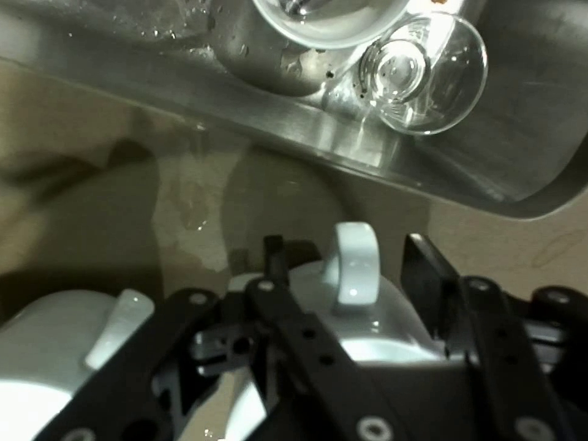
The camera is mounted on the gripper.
the spot at (272, 62) camera range: 0.352 metres.
camera range to the spot at (501, 180): 0.246 metres.
d(the spot at (272, 62), the spot at (415, 47)): 0.111 metres.
extra depth of the spot at (415, 47) over the spot at (253, 195): 0.154 metres.
the spot at (451, 191) depth from viewpoint: 0.219 metres.
depth to the spot at (147, 314): 0.158 metres.
the spot at (347, 272) distance to camera: 0.146 metres.
